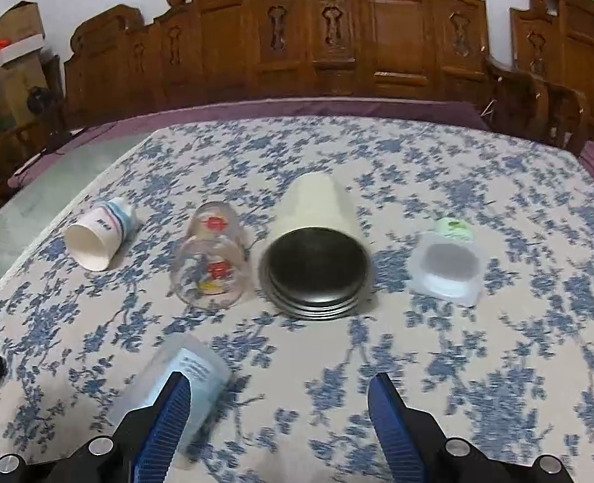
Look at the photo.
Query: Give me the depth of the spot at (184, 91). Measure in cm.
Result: Depth: 140.4 cm.
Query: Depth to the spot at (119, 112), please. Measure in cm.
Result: Maybe 152.6 cm.
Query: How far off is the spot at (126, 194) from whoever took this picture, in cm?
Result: Maybe 52.3 cm.
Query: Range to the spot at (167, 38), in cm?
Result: Looks like 130.0 cm.
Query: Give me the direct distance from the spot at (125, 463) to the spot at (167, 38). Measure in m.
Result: I get 1.695 m.
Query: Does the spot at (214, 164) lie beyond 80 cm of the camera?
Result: No
